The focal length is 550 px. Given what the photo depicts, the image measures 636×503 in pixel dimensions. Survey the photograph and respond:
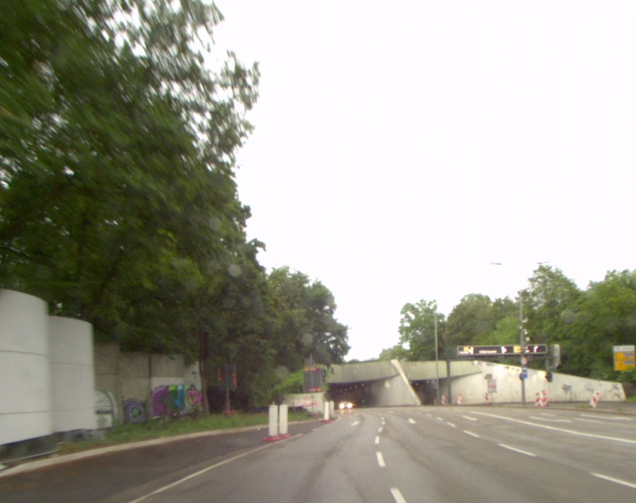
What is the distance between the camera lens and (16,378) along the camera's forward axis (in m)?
13.2

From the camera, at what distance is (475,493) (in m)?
8.03

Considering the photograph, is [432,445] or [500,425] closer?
[432,445]

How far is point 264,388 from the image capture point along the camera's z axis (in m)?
49.9

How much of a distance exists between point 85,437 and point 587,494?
51.0 feet

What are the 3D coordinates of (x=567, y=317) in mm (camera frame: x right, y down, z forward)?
(31085, 8206, 68240)

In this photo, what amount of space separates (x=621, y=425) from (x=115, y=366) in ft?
72.5

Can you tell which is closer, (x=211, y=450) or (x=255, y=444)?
(x=211, y=450)

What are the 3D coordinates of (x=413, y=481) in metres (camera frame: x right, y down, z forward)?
(1.77, 4.17, 9.42)

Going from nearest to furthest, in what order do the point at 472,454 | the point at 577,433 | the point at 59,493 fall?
the point at 59,493, the point at 472,454, the point at 577,433

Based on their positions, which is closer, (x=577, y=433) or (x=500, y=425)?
(x=577, y=433)

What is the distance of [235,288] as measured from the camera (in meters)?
30.7

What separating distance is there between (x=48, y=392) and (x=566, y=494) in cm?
1327

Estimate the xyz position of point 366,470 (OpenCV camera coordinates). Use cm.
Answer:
(105, 464, 1106)

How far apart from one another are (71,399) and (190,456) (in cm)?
564

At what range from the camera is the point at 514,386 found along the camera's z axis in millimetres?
72844

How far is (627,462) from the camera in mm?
10477

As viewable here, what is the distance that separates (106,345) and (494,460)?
783 inches

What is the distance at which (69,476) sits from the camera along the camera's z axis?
11.1m

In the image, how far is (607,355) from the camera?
181ft

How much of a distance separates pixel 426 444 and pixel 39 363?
1118 cm

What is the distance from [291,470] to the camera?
11.5 m

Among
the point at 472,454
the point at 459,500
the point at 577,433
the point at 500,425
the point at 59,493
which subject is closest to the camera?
the point at 459,500
